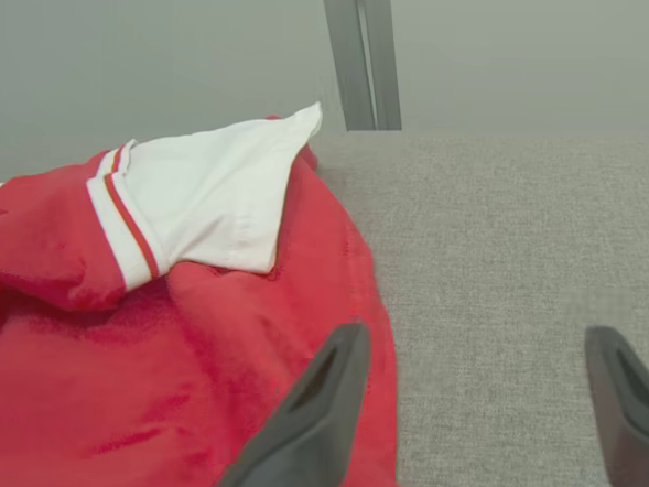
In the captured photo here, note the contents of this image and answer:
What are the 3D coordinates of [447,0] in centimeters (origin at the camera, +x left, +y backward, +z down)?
(-14.0, -62.5, -27.5)

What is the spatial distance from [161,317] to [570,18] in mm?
564

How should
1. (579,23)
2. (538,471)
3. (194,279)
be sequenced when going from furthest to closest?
1. (579,23)
2. (194,279)
3. (538,471)

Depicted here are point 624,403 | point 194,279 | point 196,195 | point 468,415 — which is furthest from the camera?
point 196,195

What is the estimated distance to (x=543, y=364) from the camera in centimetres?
19.2

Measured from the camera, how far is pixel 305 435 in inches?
3.10

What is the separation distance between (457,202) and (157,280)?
15.4 cm

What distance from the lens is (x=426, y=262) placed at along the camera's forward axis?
254 millimetres

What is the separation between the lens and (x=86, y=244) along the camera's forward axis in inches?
9.80

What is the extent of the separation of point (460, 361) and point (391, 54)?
1.806 ft

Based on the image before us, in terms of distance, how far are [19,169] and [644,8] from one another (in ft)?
1.990

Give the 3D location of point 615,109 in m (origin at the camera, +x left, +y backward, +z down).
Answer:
(-0.354, -0.626, -0.168)

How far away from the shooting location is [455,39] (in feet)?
2.113

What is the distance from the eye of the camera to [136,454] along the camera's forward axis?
0.185 metres

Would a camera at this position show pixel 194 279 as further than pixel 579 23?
No

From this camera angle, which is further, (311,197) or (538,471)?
(311,197)

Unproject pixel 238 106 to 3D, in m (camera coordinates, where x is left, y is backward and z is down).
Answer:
(0.105, -0.772, -0.176)

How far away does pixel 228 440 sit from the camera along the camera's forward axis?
0.616 feet

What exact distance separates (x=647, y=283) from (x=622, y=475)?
6.86 inches

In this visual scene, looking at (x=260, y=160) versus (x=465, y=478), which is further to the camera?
(x=260, y=160)

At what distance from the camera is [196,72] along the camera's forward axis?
0.764m

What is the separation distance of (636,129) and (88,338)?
643 mm

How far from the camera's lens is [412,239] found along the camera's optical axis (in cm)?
27.2
